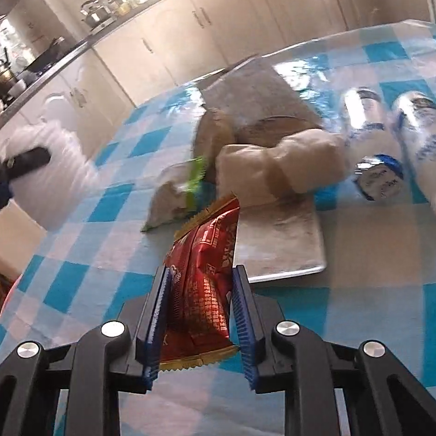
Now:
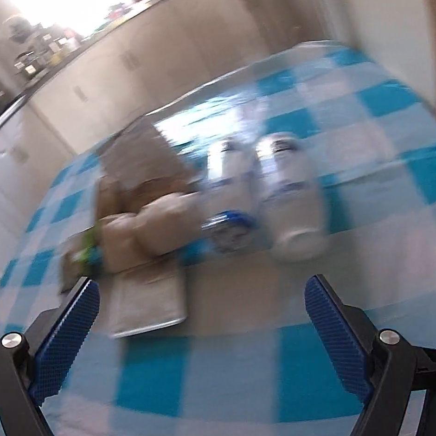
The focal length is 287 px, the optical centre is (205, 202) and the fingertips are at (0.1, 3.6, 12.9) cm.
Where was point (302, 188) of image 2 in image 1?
out of view
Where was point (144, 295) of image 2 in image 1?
[271, 237]
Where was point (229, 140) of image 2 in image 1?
[365, 90]
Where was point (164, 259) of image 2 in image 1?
[296, 200]
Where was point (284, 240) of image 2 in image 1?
out of view
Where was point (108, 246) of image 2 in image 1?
[226, 178]
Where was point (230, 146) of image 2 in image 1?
[370, 95]
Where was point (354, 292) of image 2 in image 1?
out of view
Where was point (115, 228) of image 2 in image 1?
[246, 157]
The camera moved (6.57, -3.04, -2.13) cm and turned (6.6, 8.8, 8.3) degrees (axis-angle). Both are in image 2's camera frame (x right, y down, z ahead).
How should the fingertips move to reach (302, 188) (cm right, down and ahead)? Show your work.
In image 1: out of view, so can't triangulate
Depth by eye: about 16.6 cm
Right of the camera: about 5.9 cm
Down from the camera: about -0.9 cm
Offset = (right, down, depth) - fingertips = (5.9, -0.9, 16.6) - (0.1, 3.6, 12.9) = (5.8, -4.5, 3.7) cm
Between the fingers? no
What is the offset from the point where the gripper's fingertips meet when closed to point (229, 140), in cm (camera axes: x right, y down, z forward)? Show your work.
In image 1: (365, 90)
Lens distortion: too large to triangulate
Depth by eye: about 24.0 cm
Right of the camera = (x - centre x) * depth / focal length = (229 - 205) * 24.0 / 287 = 2.0 cm
Down from the camera = (y - centre y) * depth / focal length = (140 - 202) * 24.0 / 287 = -5.2 cm
Offset = (right, down, depth) - fingertips = (2.0, -5.2, 24.0) - (0.1, 3.6, 12.9) = (1.9, -8.8, 11.1) cm
Between the fingers? no
